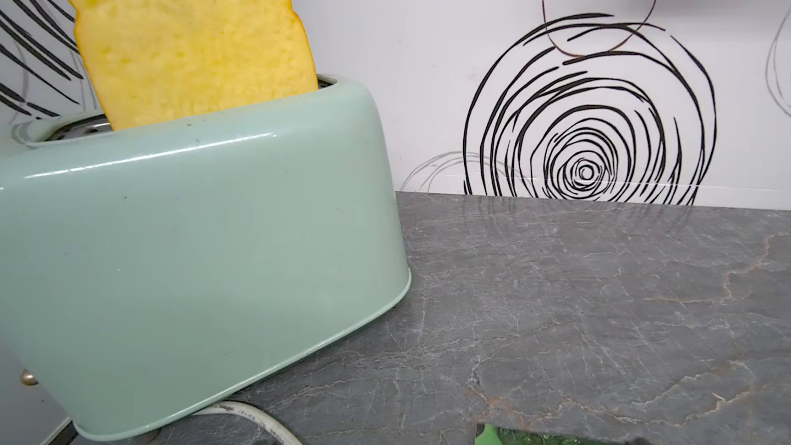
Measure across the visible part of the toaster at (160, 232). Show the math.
Real size ≈ 15.5 cm
Edges: (140, 126), (195, 410)
Apparent size = sqrt((195 - 140)^2 + (410 - 126)^2) = 289 px
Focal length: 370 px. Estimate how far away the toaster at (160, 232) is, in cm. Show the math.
Depth = focal length * real size / apparent size = 370 * 15.5 / 289 = 19.8 cm
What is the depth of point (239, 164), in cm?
19.3
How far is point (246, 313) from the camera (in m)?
0.220
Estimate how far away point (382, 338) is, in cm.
29.3
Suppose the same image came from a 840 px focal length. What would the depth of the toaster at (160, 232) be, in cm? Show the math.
Depth = focal length * real size / apparent size = 840 * 15.5 / 289 = 45.1 cm
